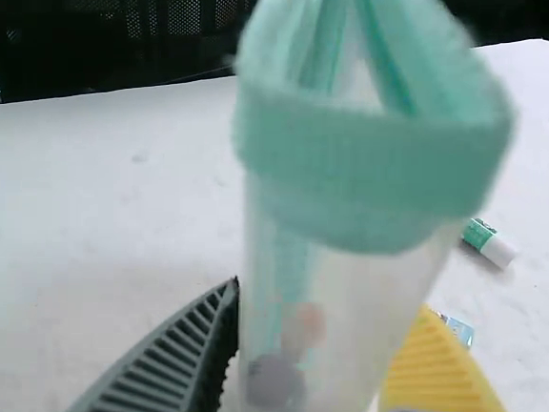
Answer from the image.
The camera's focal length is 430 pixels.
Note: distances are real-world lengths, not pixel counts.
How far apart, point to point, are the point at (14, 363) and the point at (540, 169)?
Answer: 44.5 centimetres.
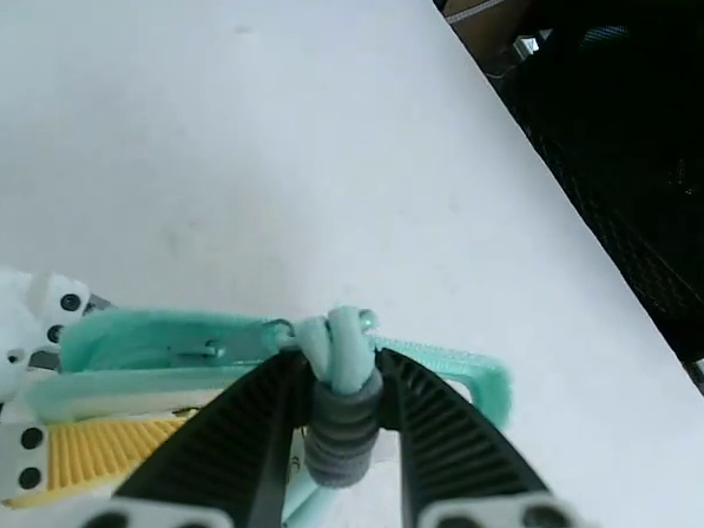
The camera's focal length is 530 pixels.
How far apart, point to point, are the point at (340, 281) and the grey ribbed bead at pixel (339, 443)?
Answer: 25.8 centimetres.
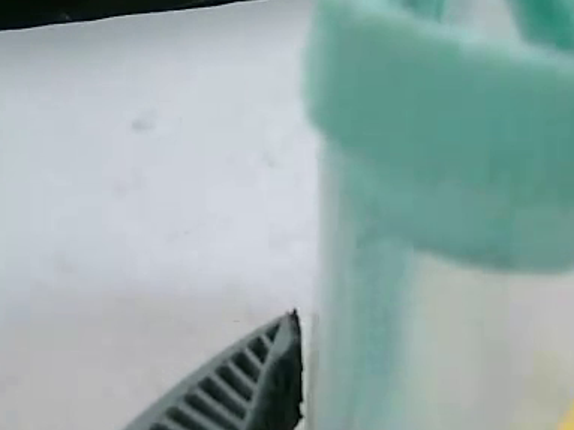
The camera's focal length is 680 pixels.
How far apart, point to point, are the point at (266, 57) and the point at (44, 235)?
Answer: 18.3 centimetres.
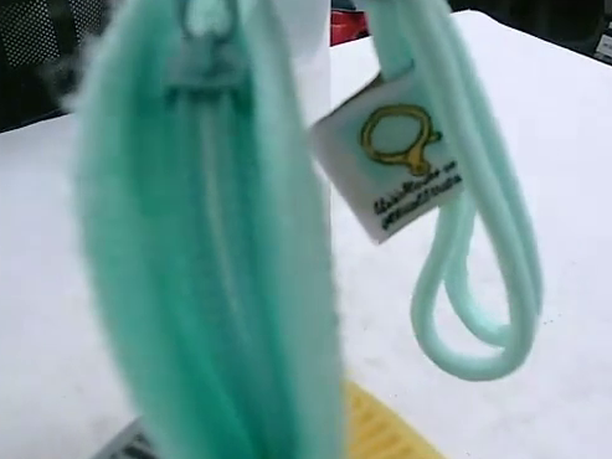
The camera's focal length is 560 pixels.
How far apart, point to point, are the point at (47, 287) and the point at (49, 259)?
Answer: 2.4 centimetres.
